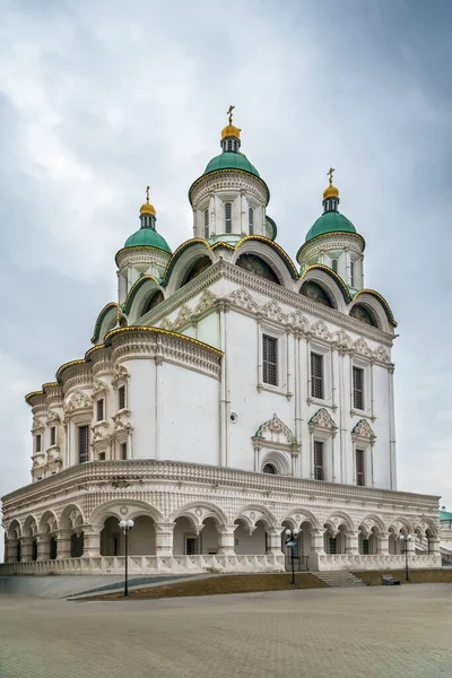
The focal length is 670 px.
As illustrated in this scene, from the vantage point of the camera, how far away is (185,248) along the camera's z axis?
33.8 m

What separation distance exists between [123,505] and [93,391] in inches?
321

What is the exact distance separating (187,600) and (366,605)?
4889mm

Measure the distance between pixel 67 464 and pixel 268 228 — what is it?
1884 cm

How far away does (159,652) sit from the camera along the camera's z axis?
363 inches

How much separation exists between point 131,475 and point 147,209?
24.7 m

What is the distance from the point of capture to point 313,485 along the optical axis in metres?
30.9

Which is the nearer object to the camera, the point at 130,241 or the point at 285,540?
the point at 285,540

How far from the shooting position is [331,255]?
43219 millimetres

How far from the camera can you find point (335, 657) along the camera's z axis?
29.2 feet

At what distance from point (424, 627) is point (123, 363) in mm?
18508

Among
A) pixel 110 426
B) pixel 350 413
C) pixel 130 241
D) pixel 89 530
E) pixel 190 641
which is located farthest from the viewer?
pixel 130 241

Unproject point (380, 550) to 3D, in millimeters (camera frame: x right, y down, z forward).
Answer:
(7844, 10775, 34281)

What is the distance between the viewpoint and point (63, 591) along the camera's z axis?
2116 centimetres

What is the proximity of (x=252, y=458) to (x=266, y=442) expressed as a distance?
1.17 m

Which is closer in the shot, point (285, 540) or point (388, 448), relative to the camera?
point (285, 540)

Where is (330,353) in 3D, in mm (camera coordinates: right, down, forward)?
(5699, 770, 36750)

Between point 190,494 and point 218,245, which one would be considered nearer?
point 190,494

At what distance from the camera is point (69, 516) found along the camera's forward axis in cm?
2725

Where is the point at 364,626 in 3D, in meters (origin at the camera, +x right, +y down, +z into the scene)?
(2.45, 5.09, 11.93)

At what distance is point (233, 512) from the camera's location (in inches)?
1053

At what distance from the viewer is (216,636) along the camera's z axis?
10617 millimetres

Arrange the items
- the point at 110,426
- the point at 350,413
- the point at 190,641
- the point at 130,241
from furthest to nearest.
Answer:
the point at 130,241 > the point at 350,413 > the point at 110,426 > the point at 190,641
